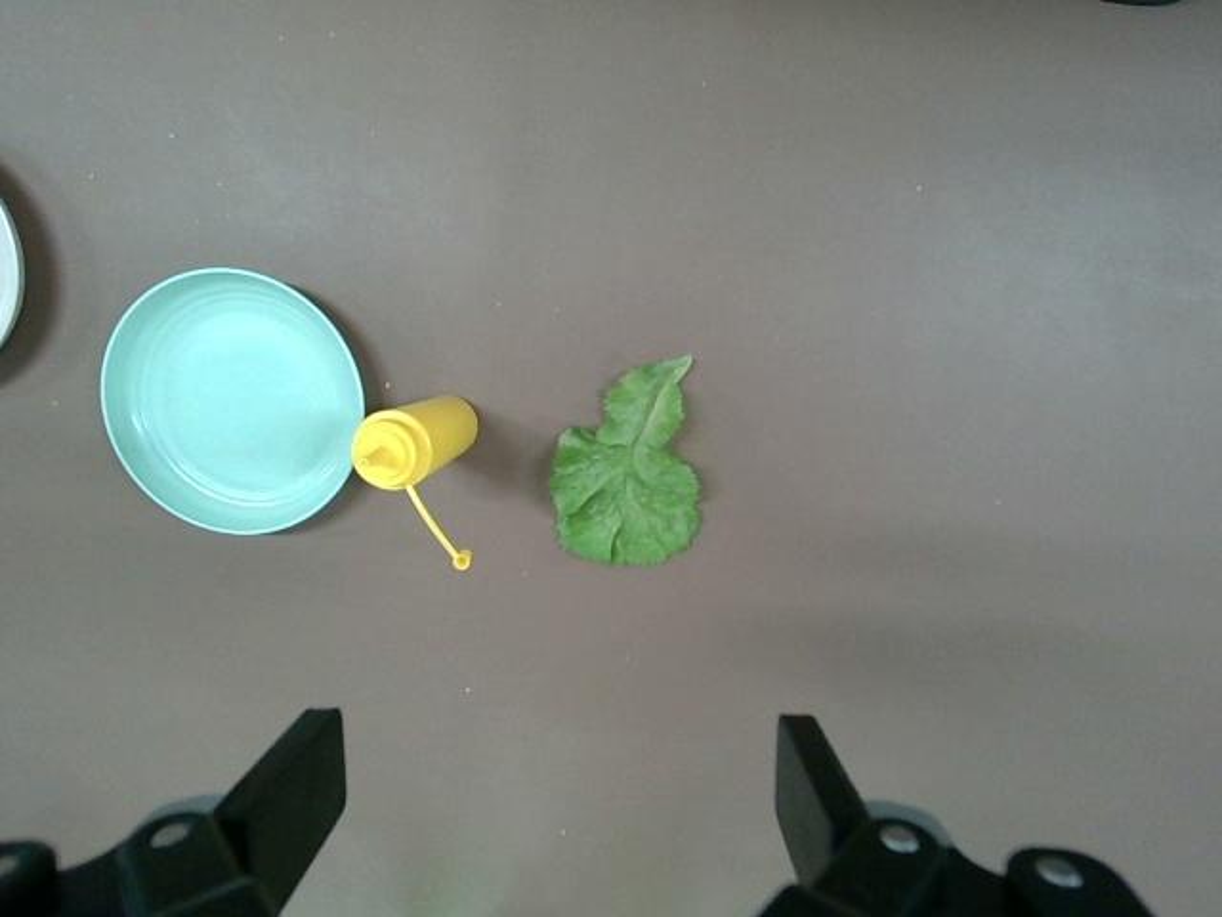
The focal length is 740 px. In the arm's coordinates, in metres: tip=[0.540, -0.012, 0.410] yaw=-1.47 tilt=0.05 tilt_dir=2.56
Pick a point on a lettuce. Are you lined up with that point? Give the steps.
Lettuce: pixel (629, 478)
Spot straight below the gripper: (612, 460)
Error right in the picture ≈ 0.013 m
Error up in the picture ≈ -0.014 m
Picture right, in the arm's axes = (cos(yaw), sin(yaw)) = (cos(-1.47), sin(-1.47)) = (0.101, -0.995)
Picture up, in the arm's axes = (-sin(yaw), cos(yaw)) = (0.995, 0.101)
Move = error right × picture right + error up × picture up = 0.013 × (0.101, -0.995) + (-0.014) × (0.995, 0.101) = (-0.013, -0.014) m
Goal = tip + move = (0.540, -0.012) + (-0.013, -0.014) = (0.527, -0.026) m
Length of the move = √((-0.013)² + (-0.014)²) = 0.019 m
Lined up (within 0.02 m)? 0.019 < 0.02, so yes
